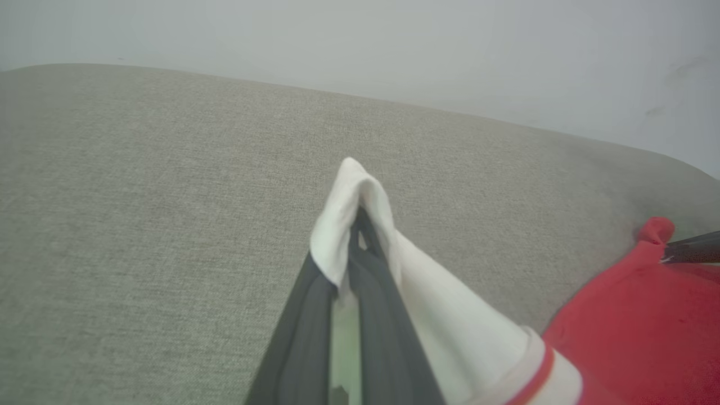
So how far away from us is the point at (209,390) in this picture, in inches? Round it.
4 inches
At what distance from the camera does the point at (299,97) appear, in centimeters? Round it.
32 centimeters
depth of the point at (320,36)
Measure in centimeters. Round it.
47 centimeters
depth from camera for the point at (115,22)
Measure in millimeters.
444 millimeters
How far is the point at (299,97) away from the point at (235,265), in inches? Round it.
9 inches
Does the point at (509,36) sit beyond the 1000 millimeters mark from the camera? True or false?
false
